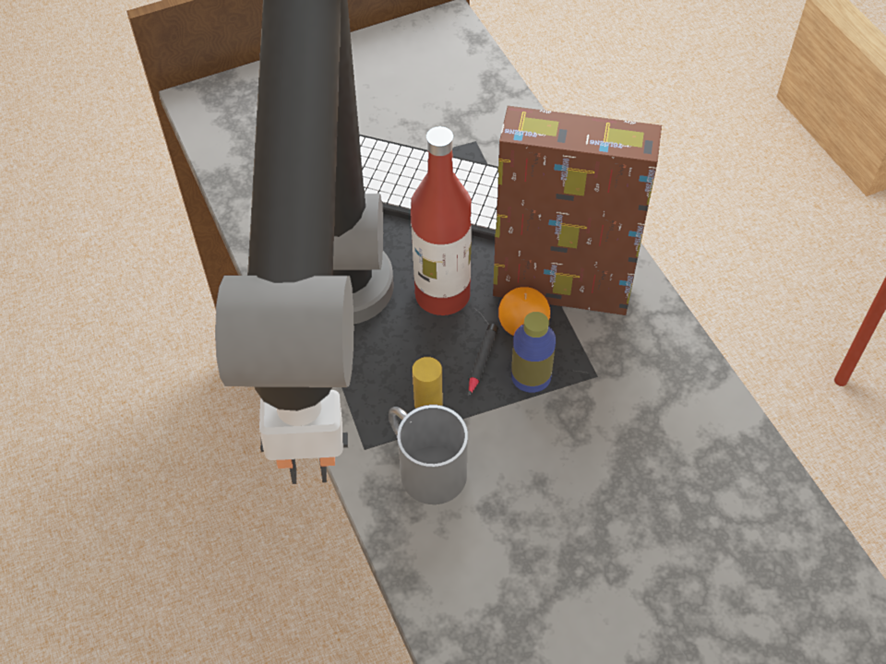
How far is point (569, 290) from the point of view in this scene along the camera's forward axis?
1.508 meters

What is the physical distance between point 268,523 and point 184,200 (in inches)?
25.70

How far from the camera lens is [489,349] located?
148.9 centimetres

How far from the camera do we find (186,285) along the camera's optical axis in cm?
255.1

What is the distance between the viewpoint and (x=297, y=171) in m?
1.015

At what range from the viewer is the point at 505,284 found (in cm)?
152.5

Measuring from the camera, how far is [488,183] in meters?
1.649

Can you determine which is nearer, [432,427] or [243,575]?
[432,427]

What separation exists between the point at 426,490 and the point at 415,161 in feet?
1.805

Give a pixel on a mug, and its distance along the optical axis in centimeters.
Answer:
(431, 445), 141.4 centimeters

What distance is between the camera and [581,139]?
4.290 ft

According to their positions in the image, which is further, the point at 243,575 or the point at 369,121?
the point at 243,575

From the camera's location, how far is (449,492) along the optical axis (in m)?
1.357

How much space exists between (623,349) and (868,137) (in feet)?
4.573

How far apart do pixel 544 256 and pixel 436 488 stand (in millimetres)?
338

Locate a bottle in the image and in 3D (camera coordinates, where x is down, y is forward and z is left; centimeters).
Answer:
(532, 353), at (2.7, 139.3, -11.1)

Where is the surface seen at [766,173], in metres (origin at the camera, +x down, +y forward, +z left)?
(-0.380, 2.725, -0.777)

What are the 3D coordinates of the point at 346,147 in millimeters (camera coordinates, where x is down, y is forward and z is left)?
(-214, 1312, 112)

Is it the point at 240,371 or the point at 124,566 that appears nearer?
the point at 240,371
